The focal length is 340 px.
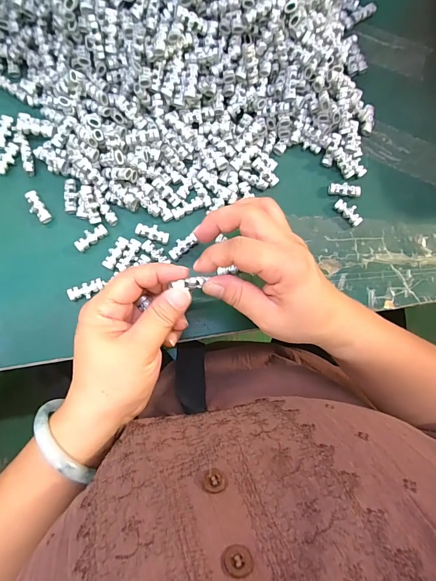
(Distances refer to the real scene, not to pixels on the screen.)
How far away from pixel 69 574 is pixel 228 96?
36.4 cm

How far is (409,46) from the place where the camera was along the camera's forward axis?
368 mm

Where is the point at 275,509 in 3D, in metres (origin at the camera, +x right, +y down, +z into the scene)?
(0.030, 0.113, 0.173)

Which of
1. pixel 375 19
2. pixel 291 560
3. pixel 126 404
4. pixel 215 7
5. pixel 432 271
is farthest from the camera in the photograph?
pixel 375 19

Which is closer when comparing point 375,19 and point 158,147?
point 158,147

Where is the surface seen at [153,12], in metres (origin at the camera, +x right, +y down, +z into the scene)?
(-0.055, -0.234, 0.284)

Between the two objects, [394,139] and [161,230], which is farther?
[394,139]

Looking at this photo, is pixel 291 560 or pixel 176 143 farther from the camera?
pixel 176 143

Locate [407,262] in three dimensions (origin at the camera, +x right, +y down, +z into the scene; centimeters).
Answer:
(18.6, -2.7, 33.1)

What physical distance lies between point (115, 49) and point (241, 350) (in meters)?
0.32

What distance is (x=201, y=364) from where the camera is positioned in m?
0.34

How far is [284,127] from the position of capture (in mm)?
323

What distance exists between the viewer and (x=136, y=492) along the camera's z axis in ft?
0.60

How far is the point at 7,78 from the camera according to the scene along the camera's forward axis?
31.6 cm

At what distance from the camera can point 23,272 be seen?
296 mm

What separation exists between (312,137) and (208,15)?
13.9 cm

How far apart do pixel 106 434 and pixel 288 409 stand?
0.12 metres

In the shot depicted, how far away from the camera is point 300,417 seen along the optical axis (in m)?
0.22

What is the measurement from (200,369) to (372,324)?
0.530ft

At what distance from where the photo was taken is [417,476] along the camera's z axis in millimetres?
175

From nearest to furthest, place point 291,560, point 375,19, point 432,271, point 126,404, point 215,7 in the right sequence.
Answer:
1. point 291,560
2. point 126,404
3. point 215,7
4. point 432,271
5. point 375,19

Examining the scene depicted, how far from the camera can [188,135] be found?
307mm

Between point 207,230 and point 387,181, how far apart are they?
0.697ft
